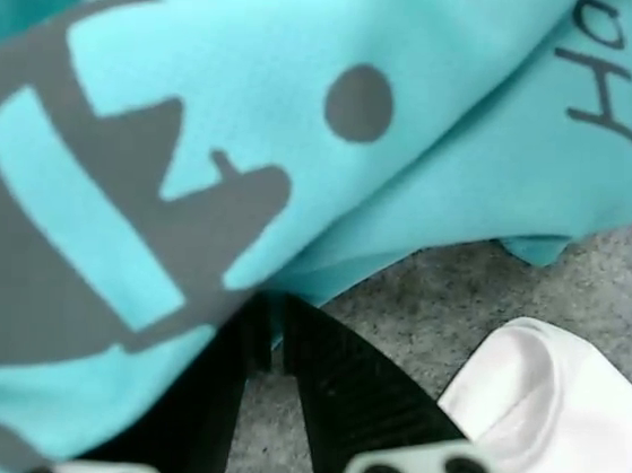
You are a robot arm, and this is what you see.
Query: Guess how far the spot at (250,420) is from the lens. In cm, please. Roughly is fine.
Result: 13 cm.
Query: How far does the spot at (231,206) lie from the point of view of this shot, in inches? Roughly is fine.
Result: 3 in.
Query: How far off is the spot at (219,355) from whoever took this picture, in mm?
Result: 105 mm.
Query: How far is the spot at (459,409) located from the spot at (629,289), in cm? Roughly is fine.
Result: 5 cm.
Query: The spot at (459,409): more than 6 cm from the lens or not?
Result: Yes.
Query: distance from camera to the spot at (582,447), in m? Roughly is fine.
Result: 0.14 m.
